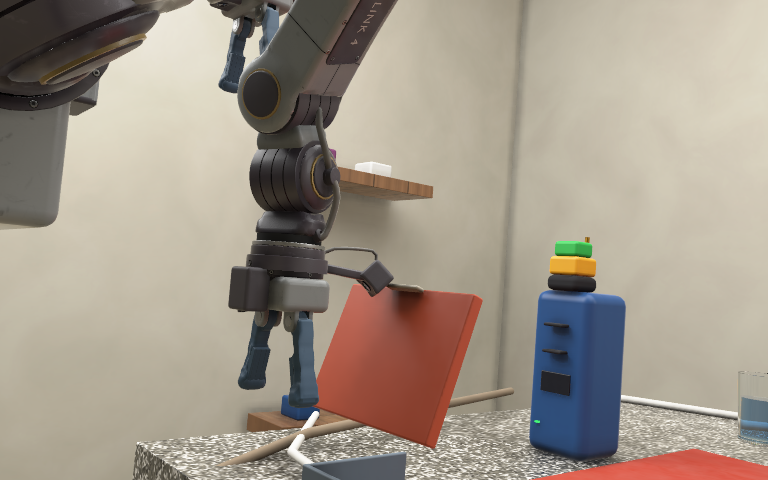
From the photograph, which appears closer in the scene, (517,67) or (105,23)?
(105,23)

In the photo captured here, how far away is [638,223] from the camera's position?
7.706 ft

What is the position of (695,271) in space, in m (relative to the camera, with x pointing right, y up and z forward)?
(1.007, -0.102, 2.176)

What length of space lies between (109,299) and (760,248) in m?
1.886

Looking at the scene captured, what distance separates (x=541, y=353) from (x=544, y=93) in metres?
1.858

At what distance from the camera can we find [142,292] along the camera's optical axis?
1.848 meters

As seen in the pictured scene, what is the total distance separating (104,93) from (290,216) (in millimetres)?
1432

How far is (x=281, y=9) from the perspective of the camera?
0.683 metres

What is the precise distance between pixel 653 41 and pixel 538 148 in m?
0.580

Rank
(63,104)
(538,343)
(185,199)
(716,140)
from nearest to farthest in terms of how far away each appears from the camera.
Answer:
1. (63,104)
2. (538,343)
3. (185,199)
4. (716,140)

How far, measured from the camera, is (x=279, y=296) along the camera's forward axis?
0.540 metres

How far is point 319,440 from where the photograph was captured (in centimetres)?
103.8

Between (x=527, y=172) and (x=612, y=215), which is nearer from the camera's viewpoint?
(x=612, y=215)

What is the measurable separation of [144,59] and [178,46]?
0.110 meters

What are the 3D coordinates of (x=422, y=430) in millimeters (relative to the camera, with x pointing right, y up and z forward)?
(30, -148, 522)

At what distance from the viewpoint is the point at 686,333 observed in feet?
7.147

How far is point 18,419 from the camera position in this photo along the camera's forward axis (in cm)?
165.7

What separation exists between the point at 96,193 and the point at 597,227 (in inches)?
66.73

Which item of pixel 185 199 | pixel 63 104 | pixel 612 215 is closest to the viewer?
pixel 63 104

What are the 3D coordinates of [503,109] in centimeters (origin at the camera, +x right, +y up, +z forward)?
(49.4, 54.0, 278.7)

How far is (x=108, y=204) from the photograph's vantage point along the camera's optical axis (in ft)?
5.876

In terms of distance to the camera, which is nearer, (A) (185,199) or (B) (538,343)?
(B) (538,343)

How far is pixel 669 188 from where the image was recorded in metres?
2.274
